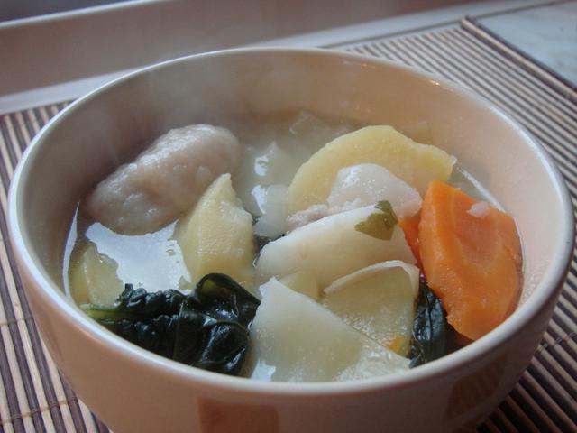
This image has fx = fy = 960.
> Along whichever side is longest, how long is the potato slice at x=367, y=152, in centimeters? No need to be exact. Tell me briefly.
Around 5 cm, longest side.
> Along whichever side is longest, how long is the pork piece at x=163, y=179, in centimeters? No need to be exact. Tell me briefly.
Around 5 cm, longest side.
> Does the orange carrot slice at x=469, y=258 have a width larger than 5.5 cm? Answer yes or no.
No.
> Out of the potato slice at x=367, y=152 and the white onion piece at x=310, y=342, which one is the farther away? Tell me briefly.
Farther: the potato slice
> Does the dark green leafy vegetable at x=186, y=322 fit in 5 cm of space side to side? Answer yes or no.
Yes.
